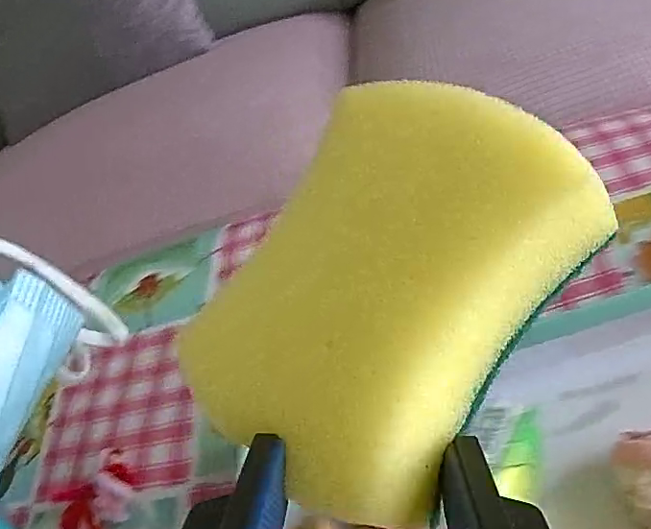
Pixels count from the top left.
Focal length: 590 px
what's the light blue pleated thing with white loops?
A disposable face mask.
What is the Euclidean distance between the point at (216, 163) and the yellow sponge at (397, 301) in mm? Digits only.
487
Depth-wise, the yellow sponge at (397, 301) or the point at (545, 451): which comes first?
yellow sponge at (397, 301)
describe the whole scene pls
The gripper's dark jaws are at the bottom edge, with a yellow sponge with a green underside between them. Below is a patterned surface with red-and-white checks and green panels, with a light blue face mask at the left and some blurry small items near the bottom. A pinkish-mauve sofa is in the background.
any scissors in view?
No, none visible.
